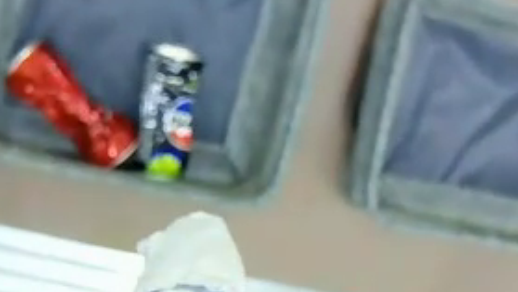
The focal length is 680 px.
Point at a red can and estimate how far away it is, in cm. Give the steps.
Location: (41, 79)
Endpoints: (15, 56), (127, 157)
Size in the image = √((127 − 15)² + (157 − 56)²) = 151 px
True size ≈ 12.7 cm
Depth = focal length × true size / size in the image = 680 × 12.7 / 151 = 57.2 cm
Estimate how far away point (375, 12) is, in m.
0.613
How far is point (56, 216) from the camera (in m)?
0.646
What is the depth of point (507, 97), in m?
0.637
